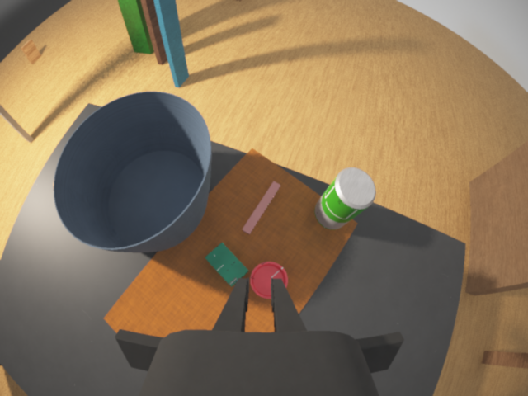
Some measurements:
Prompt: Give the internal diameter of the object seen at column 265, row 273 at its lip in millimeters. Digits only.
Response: 54

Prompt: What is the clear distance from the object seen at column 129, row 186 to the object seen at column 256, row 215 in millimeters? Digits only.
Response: 71

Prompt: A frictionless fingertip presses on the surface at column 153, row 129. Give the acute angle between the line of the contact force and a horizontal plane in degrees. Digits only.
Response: 10

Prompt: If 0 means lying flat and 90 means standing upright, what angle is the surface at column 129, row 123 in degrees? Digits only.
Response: 81

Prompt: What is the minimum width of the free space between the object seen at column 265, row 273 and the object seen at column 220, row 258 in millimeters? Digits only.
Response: 6

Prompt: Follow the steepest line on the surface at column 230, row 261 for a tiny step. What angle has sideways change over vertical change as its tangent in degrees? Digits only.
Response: 90

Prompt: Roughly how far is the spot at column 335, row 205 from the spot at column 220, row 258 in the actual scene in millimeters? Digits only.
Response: 197

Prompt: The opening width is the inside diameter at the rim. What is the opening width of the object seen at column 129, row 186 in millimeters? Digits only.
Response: 251

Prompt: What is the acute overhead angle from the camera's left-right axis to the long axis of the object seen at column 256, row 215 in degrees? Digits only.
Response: 59

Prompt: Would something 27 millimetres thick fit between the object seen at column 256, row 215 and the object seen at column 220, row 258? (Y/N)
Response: Y

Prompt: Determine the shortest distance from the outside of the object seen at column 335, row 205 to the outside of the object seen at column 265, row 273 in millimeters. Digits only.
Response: 106

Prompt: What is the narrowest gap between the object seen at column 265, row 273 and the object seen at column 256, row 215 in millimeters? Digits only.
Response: 55

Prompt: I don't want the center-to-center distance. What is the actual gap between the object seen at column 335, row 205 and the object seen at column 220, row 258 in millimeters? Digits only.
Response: 151

